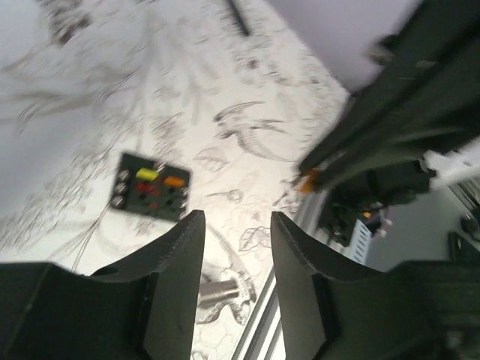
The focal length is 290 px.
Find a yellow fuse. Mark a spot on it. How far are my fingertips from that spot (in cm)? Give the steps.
Where the fingertips would meet: at (228, 216), depth ≈ 15.0 cm
Yellow fuse: at (145, 174), depth ≈ 31.7 cm
Forward = object depth − fingertip depth = 31.7 − 15.0 = 16.7 cm
Right of the fingertips ≈ -9.6 cm
Down from the fingertips ≈ -2.5 cm
Total distance = √(forward² + right² + down²) = √(16.7² + (-9.6)² + (-2.5)²) = 19.4 cm
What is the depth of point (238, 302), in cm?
36.1
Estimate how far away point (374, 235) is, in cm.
53.7
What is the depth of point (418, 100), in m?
0.118
